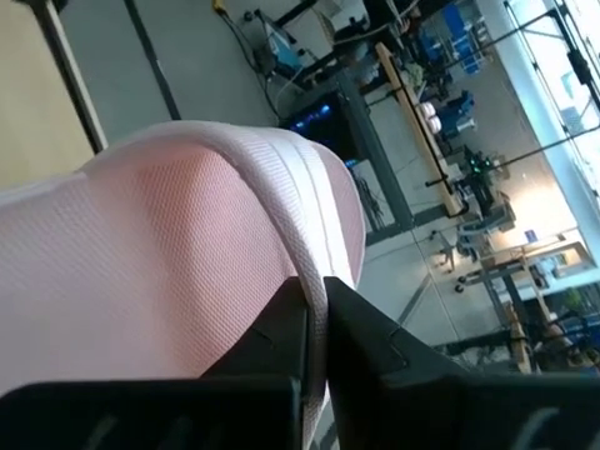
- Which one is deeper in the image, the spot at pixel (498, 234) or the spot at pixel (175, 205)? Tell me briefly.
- That's the spot at pixel (498, 234).
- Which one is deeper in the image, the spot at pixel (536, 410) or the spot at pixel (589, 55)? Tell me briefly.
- That's the spot at pixel (589, 55).
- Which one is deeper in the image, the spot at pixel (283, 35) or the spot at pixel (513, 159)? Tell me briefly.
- That's the spot at pixel (513, 159).
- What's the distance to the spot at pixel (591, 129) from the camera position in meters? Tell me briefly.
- I'd say 4.01 meters.
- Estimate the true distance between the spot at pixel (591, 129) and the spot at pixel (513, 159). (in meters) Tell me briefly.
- Roughly 0.70 meters in a straight line.
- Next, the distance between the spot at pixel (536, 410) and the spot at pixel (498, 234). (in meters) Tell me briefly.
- They're about 5.21 meters apart.
